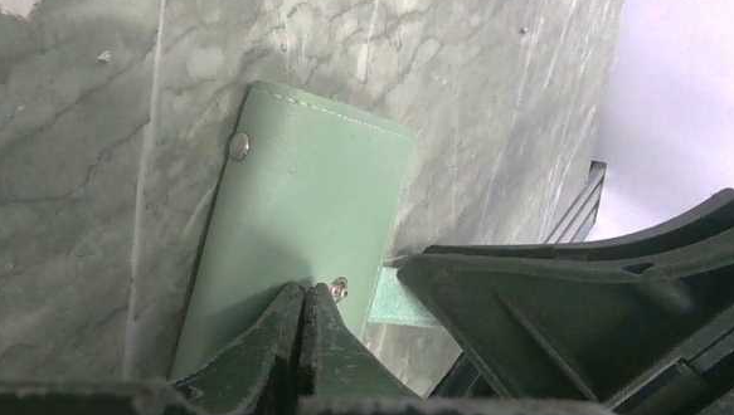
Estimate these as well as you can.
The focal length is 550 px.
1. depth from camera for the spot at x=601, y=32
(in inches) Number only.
16.6
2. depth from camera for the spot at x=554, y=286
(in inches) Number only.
7.3
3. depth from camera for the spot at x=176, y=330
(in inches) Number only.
5.0
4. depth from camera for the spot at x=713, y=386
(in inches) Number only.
6.5
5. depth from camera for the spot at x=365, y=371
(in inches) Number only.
3.3
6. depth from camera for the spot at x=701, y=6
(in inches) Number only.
19.1
